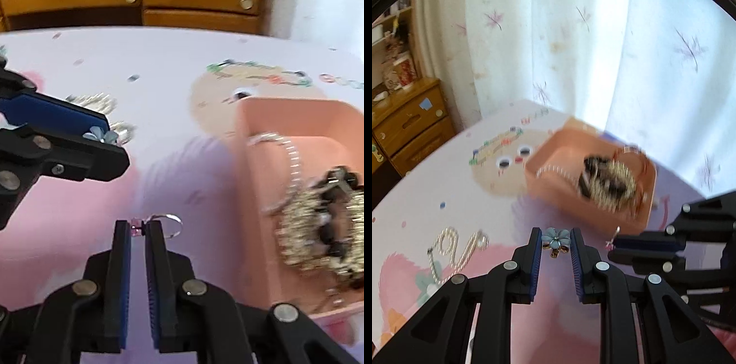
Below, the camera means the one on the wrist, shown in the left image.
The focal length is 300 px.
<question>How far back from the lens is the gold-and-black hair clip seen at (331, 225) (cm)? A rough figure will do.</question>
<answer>Close to 18 centimetres.</answer>
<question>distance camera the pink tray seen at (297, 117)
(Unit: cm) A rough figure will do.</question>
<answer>Around 25 centimetres.</answer>
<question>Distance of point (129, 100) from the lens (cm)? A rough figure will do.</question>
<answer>Approximately 30 centimetres.</answer>
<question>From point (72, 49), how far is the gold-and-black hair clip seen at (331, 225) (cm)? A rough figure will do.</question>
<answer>It comes to 39 centimetres.</answer>
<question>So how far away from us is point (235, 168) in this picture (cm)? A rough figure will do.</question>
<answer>24 centimetres from the camera.</answer>
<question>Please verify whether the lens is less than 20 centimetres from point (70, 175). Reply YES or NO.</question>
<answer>YES</answer>
